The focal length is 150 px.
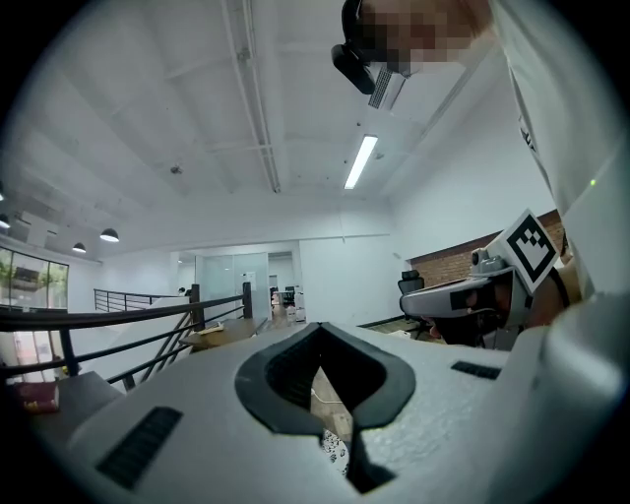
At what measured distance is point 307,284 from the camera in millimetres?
3401

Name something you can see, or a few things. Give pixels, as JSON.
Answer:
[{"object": "cushion", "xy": [339, 451]}]

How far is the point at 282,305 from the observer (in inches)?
313.79

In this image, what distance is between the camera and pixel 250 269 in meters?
5.17

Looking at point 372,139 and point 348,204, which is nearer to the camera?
point 372,139

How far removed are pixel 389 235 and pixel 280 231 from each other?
2.87 meters

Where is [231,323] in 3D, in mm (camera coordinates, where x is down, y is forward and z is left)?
(961, 1701, 1125)

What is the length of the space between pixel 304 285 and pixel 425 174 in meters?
3.66

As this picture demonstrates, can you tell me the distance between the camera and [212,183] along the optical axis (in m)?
3.15

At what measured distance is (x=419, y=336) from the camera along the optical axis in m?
2.10

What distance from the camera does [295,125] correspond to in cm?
203.7

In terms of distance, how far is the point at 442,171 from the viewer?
6.931ft

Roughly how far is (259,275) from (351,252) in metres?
3.44

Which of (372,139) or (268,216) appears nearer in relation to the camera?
(372,139)

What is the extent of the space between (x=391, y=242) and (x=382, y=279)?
102.0 centimetres

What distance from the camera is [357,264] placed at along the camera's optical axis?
11.739 ft

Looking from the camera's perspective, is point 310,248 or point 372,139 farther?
point 310,248

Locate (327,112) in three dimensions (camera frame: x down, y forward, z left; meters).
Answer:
(-2.192, 1.846, -0.166)
